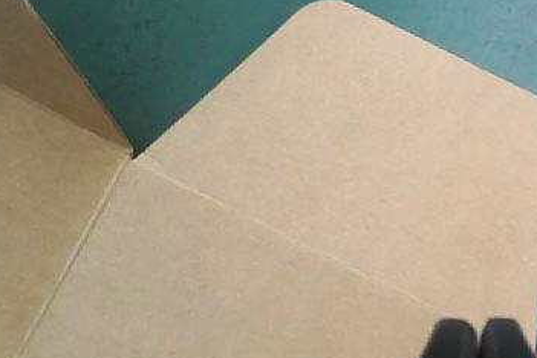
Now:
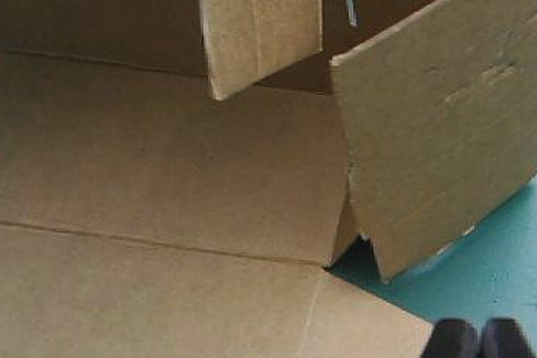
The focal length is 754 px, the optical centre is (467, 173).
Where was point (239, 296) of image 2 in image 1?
out of view
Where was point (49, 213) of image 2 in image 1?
out of view
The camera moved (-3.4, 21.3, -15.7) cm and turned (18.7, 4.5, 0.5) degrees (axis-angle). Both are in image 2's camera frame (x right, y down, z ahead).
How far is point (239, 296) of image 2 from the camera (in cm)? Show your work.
Same point in image 1: out of view, so can't triangulate
Depth by eye ≈ 35.8 cm
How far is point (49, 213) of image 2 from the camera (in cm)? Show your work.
Same point in image 1: out of view, so can't triangulate
Depth by eye ≈ 37.5 cm
